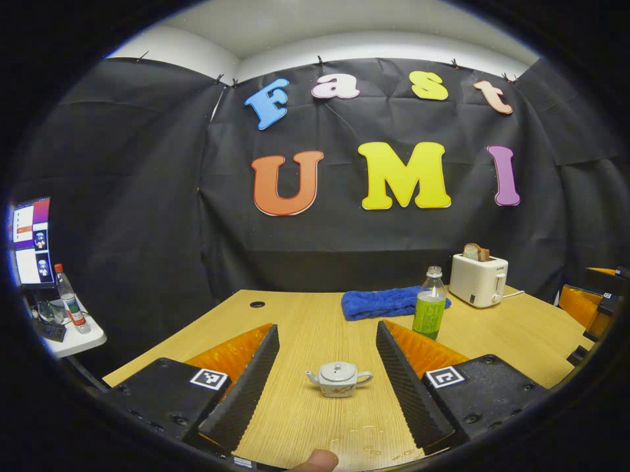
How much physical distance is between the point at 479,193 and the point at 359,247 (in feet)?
1.71

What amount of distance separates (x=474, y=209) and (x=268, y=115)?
98.3cm

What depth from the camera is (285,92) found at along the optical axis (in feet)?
2.59

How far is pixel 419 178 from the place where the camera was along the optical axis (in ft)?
2.14

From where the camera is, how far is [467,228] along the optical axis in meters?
0.61

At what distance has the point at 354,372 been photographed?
240 millimetres

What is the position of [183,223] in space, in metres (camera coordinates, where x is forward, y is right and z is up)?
(0.757, -0.553, 0.063)

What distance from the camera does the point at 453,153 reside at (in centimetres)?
61.1

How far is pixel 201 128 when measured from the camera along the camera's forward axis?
81.2 cm

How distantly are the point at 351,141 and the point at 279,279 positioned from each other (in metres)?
0.66

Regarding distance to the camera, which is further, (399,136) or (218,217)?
(218,217)

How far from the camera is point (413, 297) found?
1.777ft

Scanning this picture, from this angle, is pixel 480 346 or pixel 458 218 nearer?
pixel 480 346

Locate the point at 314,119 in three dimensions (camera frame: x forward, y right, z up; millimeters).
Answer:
(758, -10, 556)

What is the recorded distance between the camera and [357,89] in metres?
0.70

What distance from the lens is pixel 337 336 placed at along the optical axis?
1.463ft

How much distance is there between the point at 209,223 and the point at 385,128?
855 mm

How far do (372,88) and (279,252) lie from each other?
2.955ft

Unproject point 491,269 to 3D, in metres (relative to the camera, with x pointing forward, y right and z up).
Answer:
(0.410, 0.474, -0.099)

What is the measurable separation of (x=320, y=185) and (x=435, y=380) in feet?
2.44

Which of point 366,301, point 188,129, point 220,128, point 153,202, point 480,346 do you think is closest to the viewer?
point 480,346

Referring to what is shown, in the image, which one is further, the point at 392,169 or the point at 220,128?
the point at 220,128

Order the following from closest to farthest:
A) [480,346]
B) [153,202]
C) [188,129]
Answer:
[480,346] < [153,202] < [188,129]
